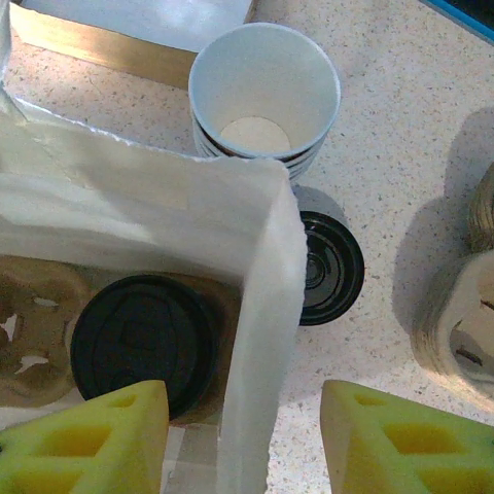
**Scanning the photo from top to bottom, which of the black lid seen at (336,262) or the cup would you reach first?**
The cup

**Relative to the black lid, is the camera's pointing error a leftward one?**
Yes

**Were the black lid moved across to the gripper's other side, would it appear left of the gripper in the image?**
Yes

